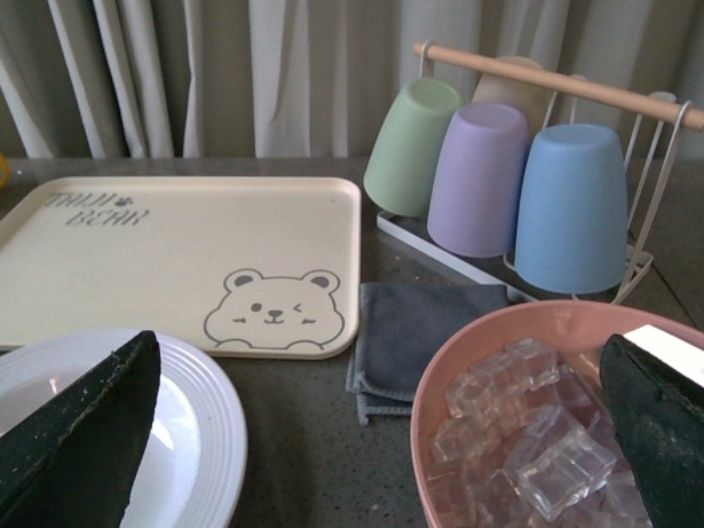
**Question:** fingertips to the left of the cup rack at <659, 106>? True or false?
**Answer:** True

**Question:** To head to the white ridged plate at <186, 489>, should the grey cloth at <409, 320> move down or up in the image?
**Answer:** down

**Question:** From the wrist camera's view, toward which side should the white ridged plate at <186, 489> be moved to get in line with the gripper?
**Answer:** right

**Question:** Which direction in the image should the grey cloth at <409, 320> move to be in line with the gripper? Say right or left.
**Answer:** left

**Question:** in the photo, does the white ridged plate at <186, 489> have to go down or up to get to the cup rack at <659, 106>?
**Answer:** up

